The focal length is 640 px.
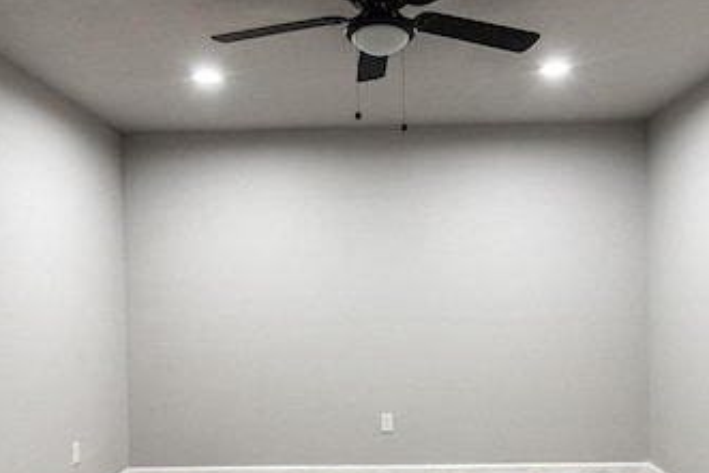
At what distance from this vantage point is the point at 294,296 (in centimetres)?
468

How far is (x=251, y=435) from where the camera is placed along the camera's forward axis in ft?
15.1

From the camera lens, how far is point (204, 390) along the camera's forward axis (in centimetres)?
465

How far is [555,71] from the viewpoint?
141 inches

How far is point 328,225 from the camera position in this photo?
4.71m

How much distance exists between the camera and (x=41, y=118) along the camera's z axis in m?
3.82

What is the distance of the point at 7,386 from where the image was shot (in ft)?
10.6

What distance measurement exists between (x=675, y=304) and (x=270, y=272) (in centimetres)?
281

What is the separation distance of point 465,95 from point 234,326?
7.53 feet

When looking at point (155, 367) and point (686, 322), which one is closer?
point (686, 322)

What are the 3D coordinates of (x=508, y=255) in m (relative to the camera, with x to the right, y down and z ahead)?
(1.13, 0.15, 4.56)

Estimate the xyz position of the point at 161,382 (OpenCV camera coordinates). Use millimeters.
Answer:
(-1397, 1085, 4695)

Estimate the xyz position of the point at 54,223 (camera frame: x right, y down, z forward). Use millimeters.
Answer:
(-1716, -52, 3859)

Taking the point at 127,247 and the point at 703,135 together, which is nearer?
the point at 703,135

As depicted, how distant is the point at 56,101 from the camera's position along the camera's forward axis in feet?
13.1

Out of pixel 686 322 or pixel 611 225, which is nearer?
pixel 686 322

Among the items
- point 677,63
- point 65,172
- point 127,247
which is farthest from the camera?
point 127,247

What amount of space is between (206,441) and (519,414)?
2287mm

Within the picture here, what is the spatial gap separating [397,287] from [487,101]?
4.71 ft

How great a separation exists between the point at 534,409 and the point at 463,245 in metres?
1.30

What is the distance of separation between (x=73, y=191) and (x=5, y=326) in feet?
3.63

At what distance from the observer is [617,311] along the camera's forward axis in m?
4.44

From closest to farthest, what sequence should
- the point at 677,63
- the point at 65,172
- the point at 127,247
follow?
the point at 677,63
the point at 65,172
the point at 127,247
